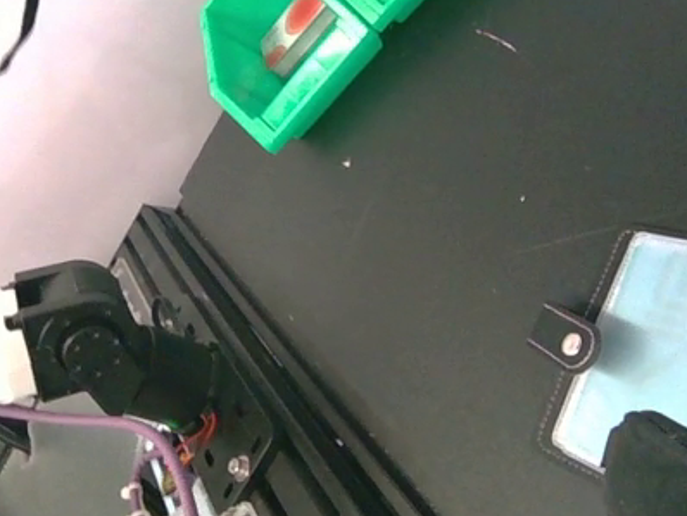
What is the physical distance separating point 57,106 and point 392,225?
416mm

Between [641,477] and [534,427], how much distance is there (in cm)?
22.3

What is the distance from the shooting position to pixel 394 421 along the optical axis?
36.4 centimetres

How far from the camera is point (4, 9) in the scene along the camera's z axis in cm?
59.1

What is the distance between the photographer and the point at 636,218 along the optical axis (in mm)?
305

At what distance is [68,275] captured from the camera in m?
0.42

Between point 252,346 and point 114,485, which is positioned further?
point 114,485

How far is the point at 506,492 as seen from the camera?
0.30 m

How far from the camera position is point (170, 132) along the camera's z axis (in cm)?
71.5

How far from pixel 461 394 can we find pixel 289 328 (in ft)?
0.51

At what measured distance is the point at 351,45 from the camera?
46.7cm

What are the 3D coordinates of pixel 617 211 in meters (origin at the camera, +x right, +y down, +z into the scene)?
(0.120, -0.021, 0.312)

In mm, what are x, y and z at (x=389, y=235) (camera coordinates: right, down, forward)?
(27, -14, 418)

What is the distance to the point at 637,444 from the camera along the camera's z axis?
9.2 cm

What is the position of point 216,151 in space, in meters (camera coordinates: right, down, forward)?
(-0.125, -0.105, 0.650)

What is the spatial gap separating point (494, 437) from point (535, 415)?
2.3 centimetres

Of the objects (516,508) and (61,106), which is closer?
(516,508)

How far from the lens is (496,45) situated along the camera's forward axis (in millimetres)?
408

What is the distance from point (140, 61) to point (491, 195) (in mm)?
450

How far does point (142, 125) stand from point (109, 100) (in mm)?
43

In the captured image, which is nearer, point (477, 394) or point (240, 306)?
point (477, 394)

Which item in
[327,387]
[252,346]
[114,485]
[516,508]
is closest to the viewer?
[516,508]

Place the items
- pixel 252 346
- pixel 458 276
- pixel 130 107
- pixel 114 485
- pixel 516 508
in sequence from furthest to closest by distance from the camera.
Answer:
pixel 130 107
pixel 114 485
pixel 252 346
pixel 458 276
pixel 516 508
